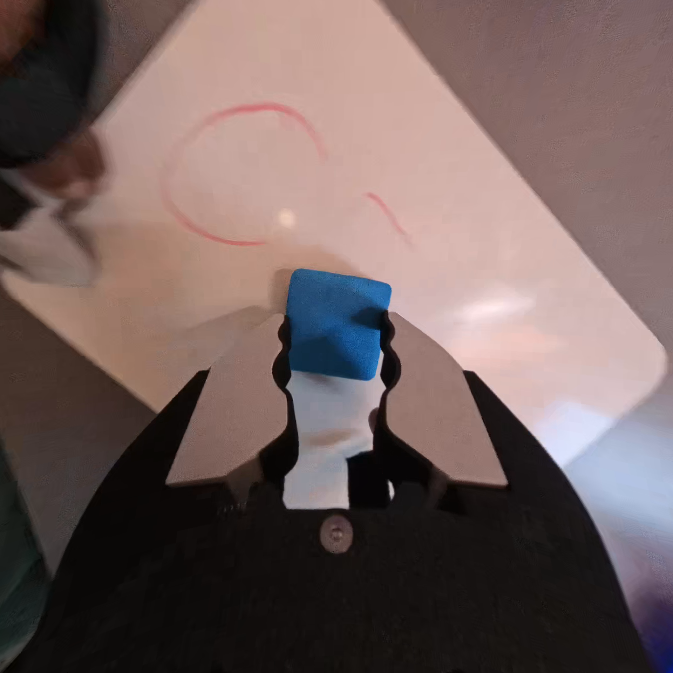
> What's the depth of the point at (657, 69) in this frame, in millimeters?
141mm
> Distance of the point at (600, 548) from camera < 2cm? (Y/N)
N
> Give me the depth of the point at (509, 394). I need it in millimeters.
167mm
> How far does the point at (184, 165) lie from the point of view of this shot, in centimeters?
15cm
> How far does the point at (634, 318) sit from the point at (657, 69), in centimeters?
13cm
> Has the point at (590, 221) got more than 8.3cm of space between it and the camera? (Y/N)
Y
